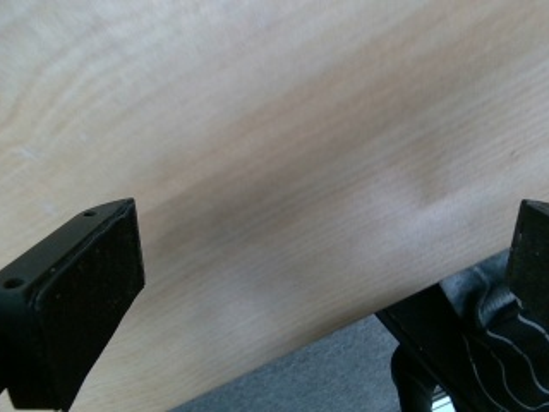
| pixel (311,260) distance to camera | 128 millimetres |
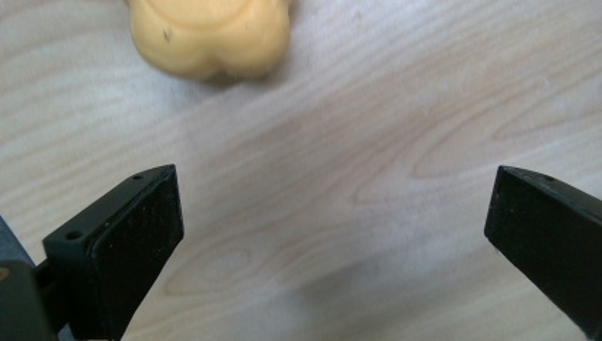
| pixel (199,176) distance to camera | 135 millimetres |
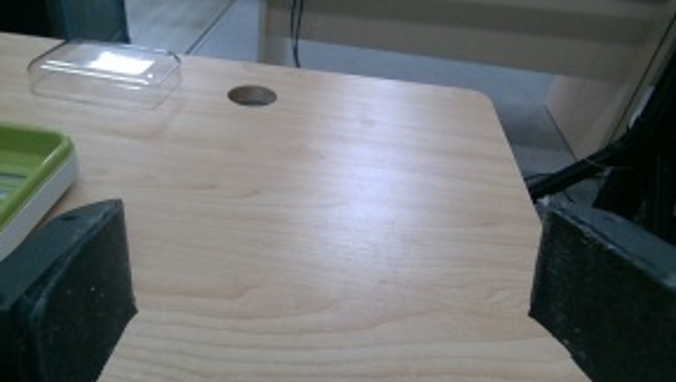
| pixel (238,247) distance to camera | 330 millimetres |
